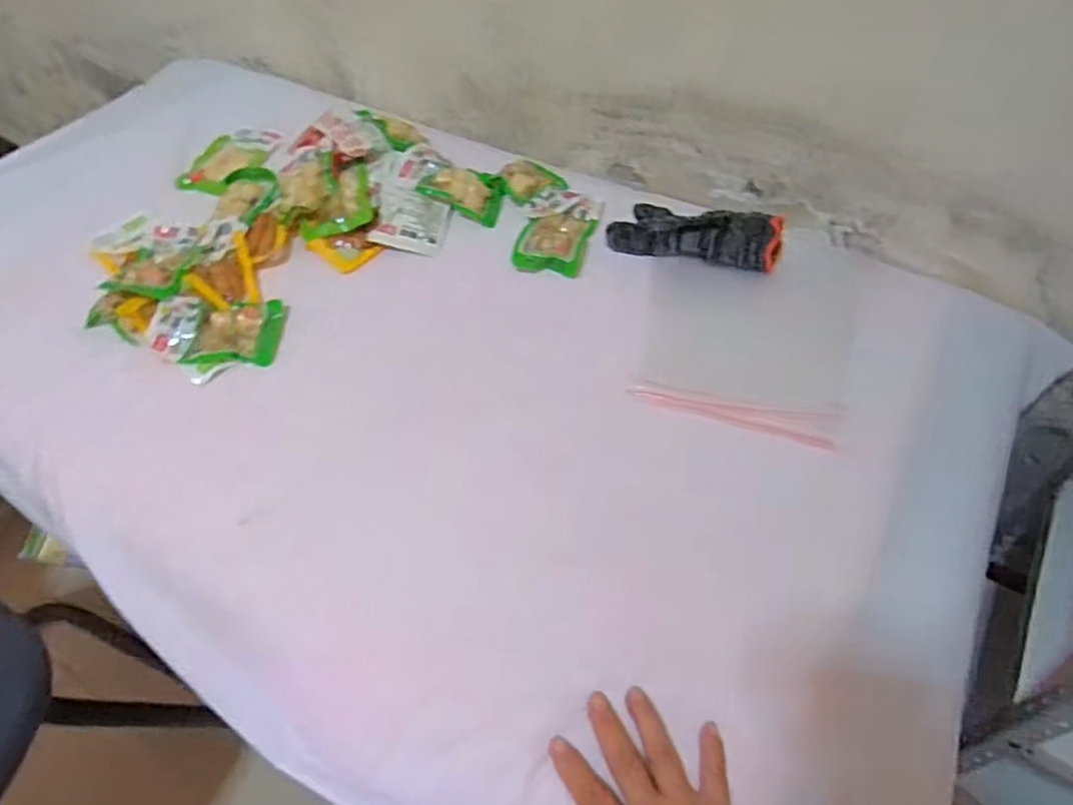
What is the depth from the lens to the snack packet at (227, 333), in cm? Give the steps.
Edge pixels: (182, 363), (286, 306)
True span across the line of sight ≈ 11.5 cm
Span in pixels = √((286 − 182)² + (363 − 306)²) = 119 px
Focal length ≈ 680 px
Depth = focal length × true span ÷ span in pixels = 680 × 11.5 ÷ 119 = 65.7 cm
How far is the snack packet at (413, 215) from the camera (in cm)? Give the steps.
Edge pixels: (376, 202), (448, 221)
True span across the line of sight ≈ 8.2 cm
Span in pixels = √((448 − 376)² + (221 − 202)²) = 74 px
Depth = focal length × true span ÷ span in pixels = 680 × 8.2 ÷ 74 = 75.4 cm
